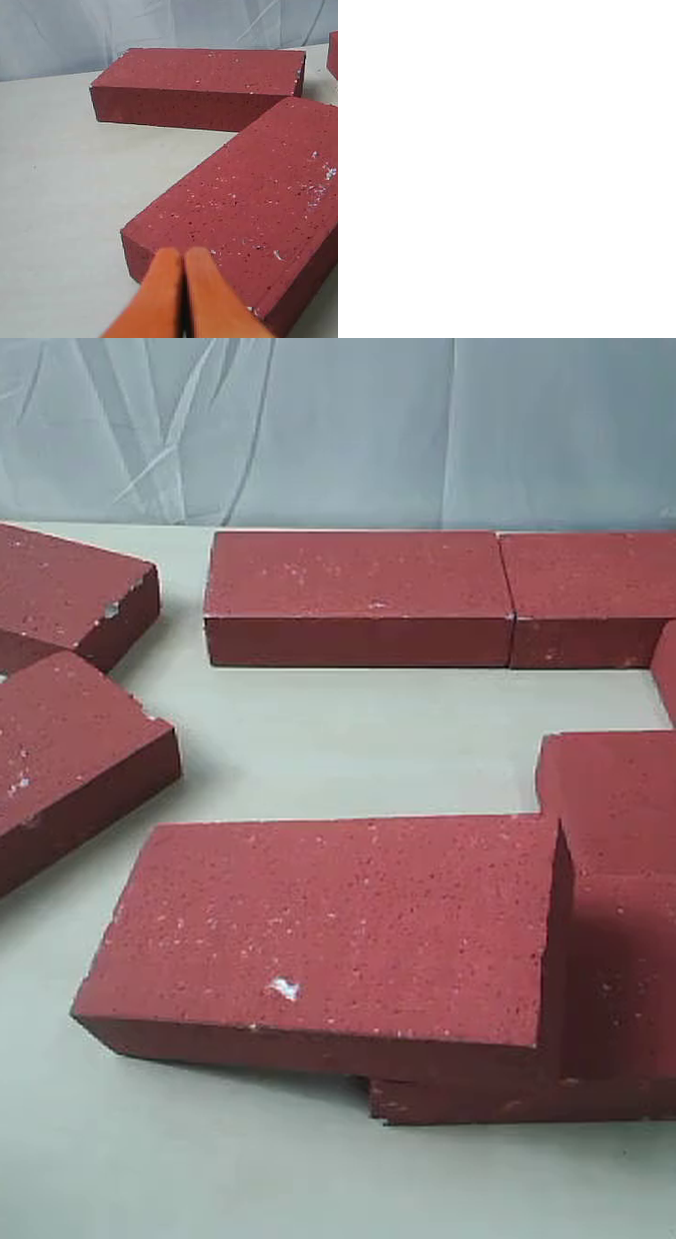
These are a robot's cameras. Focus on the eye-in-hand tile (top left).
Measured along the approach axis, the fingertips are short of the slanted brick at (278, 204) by 18 cm.
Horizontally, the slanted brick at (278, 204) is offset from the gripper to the right.
